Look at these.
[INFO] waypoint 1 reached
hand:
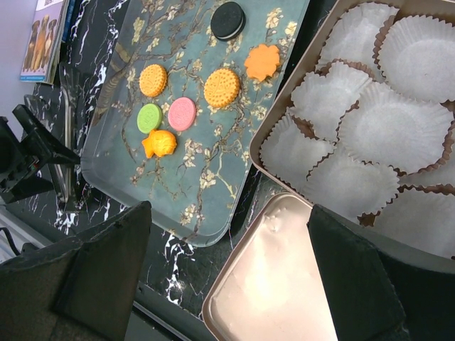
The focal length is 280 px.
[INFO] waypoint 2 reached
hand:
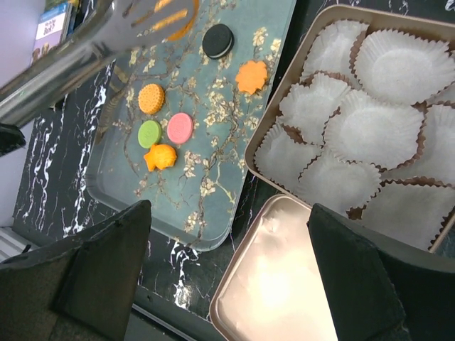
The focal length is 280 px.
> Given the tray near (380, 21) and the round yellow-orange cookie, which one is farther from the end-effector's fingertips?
round yellow-orange cookie
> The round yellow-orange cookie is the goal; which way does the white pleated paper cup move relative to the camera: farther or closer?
farther
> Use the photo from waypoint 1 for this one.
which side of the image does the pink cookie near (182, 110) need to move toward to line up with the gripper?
right
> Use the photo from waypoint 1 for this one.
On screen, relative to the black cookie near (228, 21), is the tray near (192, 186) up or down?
down
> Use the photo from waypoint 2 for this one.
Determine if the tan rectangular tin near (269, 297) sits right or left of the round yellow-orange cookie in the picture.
right
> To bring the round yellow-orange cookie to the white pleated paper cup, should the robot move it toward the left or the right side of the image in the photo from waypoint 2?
right
